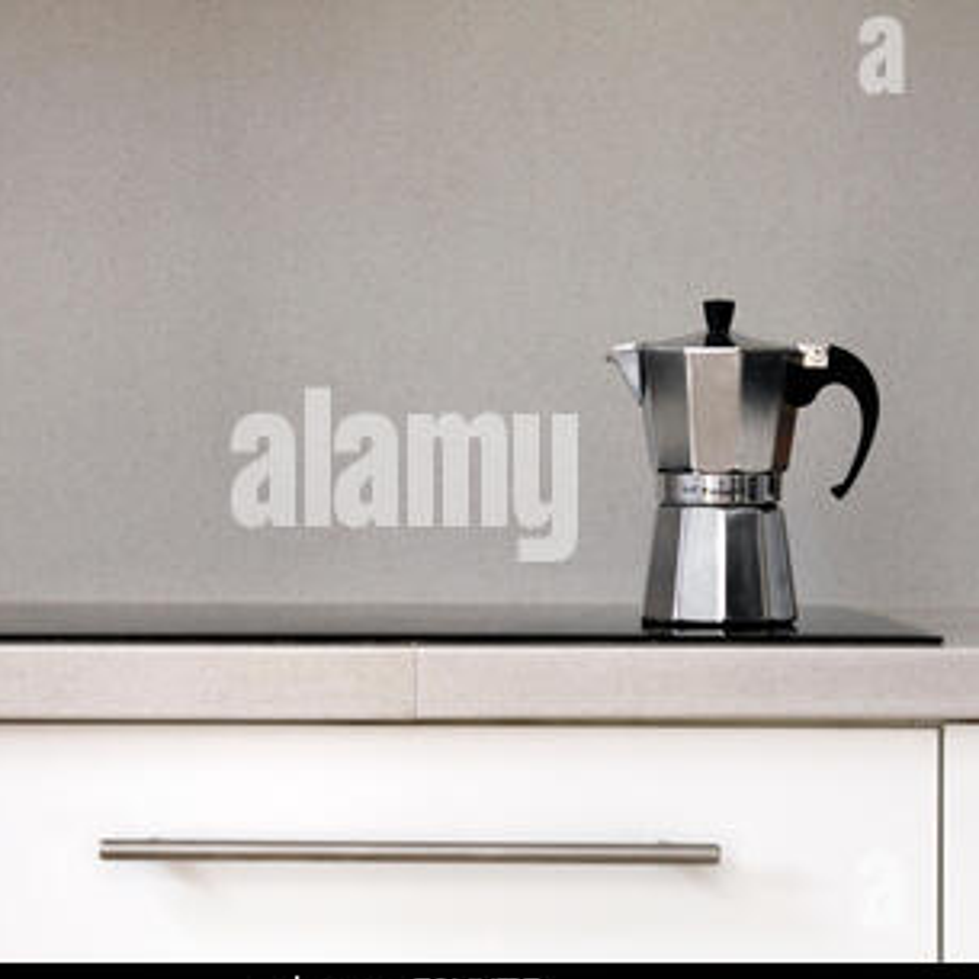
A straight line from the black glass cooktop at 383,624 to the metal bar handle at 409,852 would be 0.6 ft long.
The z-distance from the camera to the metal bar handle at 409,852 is 5.3 ft.
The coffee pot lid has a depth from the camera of 5.8 ft.
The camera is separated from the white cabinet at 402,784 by 5.3 ft.
